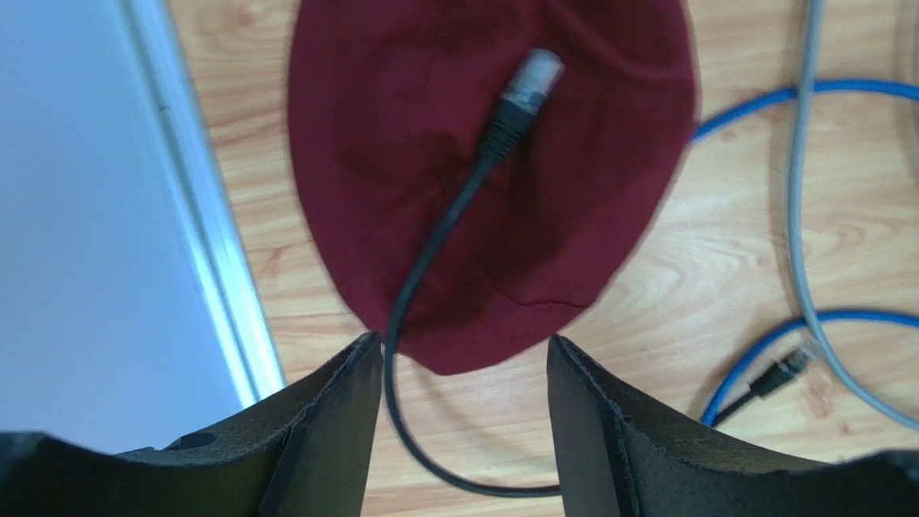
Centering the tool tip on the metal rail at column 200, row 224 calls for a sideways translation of 148 millimeters to the left.
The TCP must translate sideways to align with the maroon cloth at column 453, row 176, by 6 millimeters to the left.
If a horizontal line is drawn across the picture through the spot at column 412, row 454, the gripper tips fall above it.
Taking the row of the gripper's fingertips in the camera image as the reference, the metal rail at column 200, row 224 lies above it.
